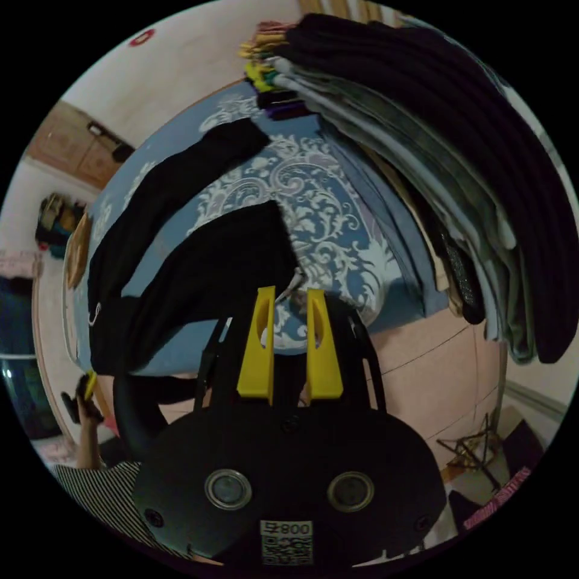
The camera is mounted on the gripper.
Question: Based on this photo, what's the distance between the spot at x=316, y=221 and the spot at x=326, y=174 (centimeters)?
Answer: 10.6 cm

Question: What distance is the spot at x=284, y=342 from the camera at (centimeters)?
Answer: 25.8 cm

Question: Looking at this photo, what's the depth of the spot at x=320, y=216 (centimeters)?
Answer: 26.3 cm

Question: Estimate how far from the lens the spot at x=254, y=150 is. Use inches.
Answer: 11.5 in

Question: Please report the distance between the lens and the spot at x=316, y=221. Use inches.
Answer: 10.4 in

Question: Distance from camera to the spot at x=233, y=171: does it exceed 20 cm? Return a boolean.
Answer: true

